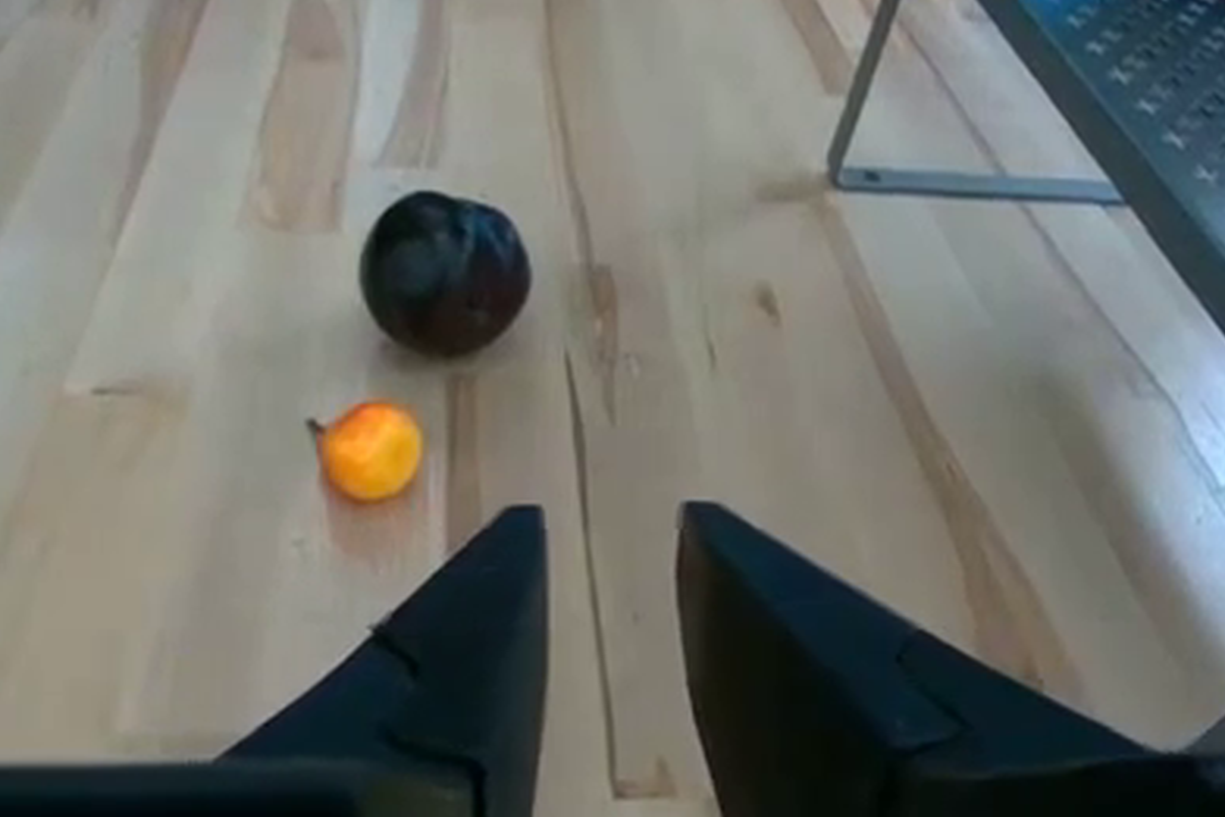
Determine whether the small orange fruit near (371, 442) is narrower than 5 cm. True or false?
True

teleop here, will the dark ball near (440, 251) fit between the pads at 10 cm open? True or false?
True

